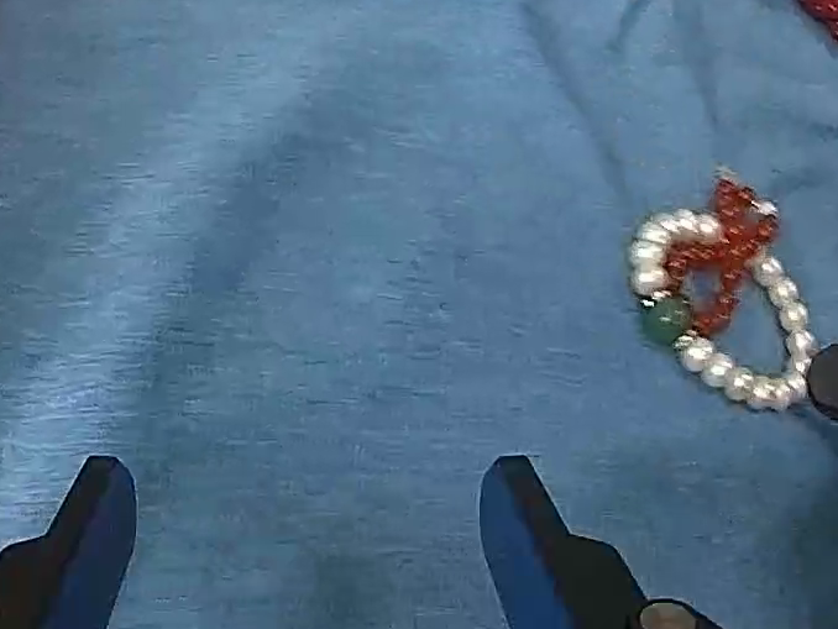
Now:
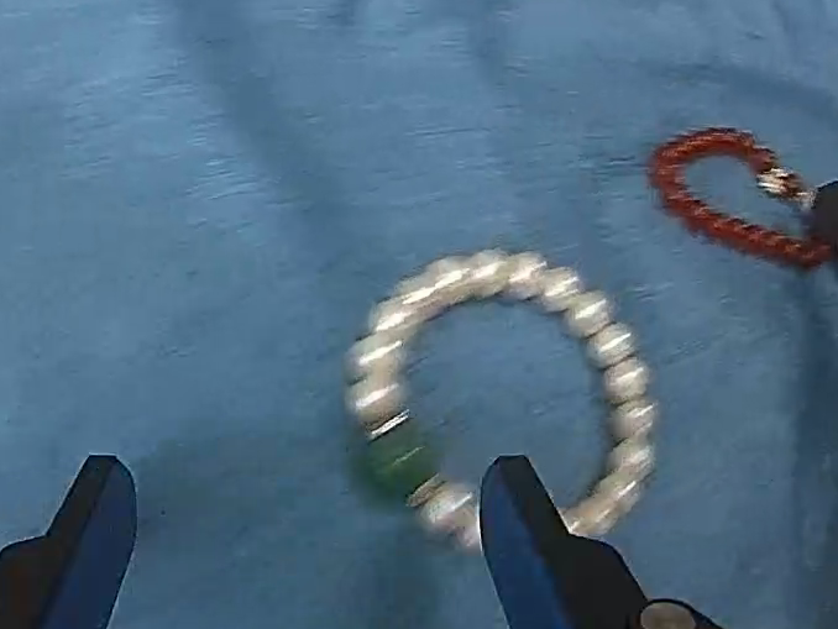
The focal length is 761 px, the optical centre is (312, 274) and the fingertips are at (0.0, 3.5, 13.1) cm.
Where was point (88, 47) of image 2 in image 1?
[463, 21]
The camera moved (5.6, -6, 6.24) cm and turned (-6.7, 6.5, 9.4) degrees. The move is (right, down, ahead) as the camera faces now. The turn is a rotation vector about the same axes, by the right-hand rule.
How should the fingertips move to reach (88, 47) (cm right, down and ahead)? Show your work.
Match in image 1: (463, 21)
Lens distortion: too large to triangulate
Estimated depth ~ 15.9 cm
Right of the camera ~ -5.0 cm
Down from the camera ~ -5.1 cm
Offset = (right, down, depth) - fingertips = (-5.0, -5.1, 15.9) - (0.0, 3.5, 13.1) = (-5.0, -8.6, 2.8) cm
Between the fingers? no
